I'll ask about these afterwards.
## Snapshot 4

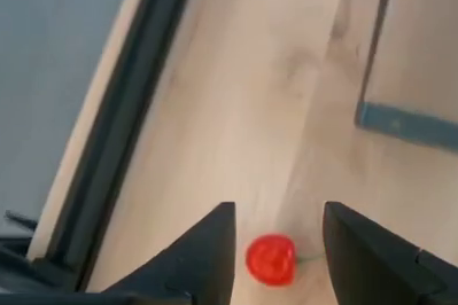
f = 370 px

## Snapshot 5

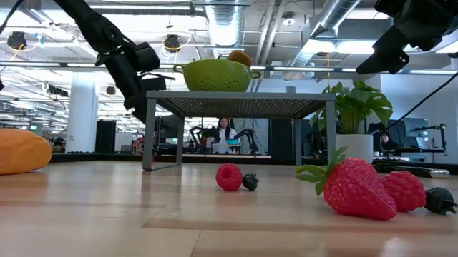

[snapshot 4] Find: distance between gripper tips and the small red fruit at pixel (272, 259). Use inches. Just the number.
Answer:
3.0
